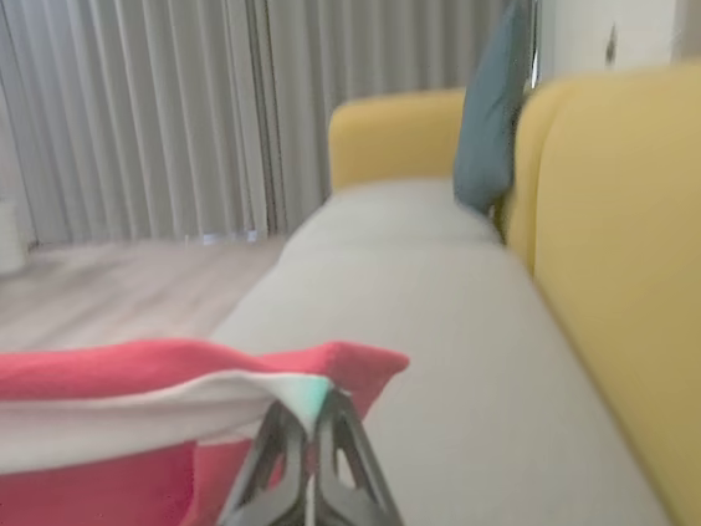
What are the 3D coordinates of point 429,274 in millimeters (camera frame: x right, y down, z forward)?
(144, 23, 1156)

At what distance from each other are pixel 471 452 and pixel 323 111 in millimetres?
3166

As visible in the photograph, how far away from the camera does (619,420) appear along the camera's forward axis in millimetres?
684

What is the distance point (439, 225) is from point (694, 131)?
1021 millimetres

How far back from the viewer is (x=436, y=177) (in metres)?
2.611

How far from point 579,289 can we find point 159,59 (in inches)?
126.32

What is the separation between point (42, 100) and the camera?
368.4cm

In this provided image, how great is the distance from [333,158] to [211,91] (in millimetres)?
1167

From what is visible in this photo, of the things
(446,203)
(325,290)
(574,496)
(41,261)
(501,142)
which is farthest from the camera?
(41,261)

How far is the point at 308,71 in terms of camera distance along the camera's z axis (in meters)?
3.516

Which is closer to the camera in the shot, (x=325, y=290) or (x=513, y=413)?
(x=513, y=413)

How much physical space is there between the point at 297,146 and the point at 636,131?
293.7 cm

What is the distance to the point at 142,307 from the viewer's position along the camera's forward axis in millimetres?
2364

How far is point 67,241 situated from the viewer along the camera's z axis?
12.661 ft

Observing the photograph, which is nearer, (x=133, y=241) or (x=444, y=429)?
(x=444, y=429)

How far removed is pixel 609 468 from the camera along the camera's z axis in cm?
54.7

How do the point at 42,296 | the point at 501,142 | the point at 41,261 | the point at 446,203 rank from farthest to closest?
the point at 41,261 → the point at 42,296 → the point at 446,203 → the point at 501,142

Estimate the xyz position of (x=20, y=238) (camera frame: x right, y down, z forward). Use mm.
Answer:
(-1778, -140, 3238)

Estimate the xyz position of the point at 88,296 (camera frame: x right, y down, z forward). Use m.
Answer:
(-1.144, 0.142, 2.618)

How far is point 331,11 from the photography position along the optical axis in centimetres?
344.1

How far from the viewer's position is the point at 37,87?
367.6 cm

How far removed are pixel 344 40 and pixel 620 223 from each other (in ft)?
9.640

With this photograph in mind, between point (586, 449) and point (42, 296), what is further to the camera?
point (42, 296)
